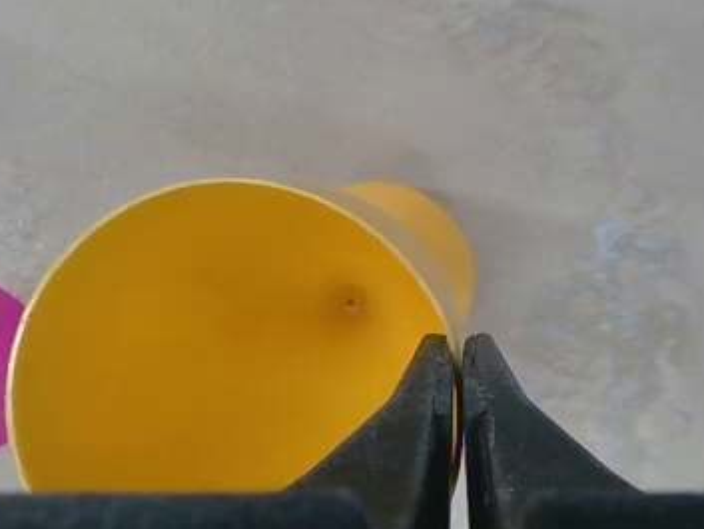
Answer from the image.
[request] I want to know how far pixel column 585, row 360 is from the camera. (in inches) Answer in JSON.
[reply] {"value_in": 13.8}
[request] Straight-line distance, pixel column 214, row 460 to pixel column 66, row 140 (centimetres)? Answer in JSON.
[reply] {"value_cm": 20.0}
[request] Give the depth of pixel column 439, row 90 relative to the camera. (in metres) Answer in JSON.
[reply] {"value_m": 0.342}
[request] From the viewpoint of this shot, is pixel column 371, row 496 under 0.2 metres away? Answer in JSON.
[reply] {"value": true}
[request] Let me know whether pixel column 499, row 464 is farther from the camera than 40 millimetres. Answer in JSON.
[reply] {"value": true}
